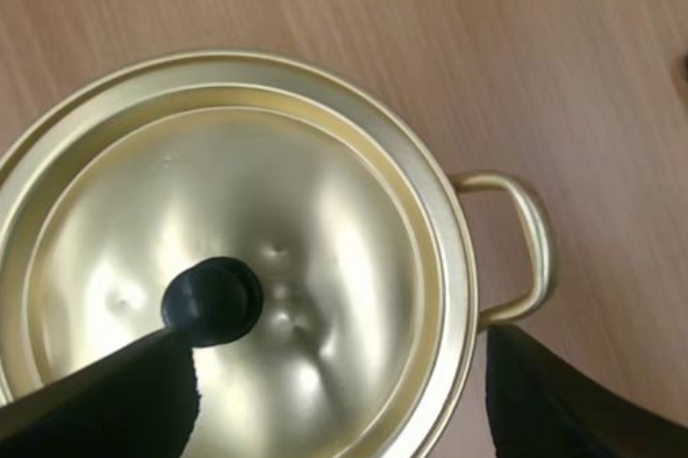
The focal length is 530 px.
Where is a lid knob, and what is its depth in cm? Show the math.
Position in the image: (214, 301)
Opposite edges: (194, 267), (230, 339)
Span in the image = sqrt((230 - 194)**2 + (339 - 267)**2) = 80 px
True span ~ 2.4 cm
Depth = focal length * true span / span in the image = 530 * 2.4 / 80 = 15.9 cm
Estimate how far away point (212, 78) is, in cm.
18.6
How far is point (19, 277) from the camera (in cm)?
17.3
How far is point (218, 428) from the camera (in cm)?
17.6
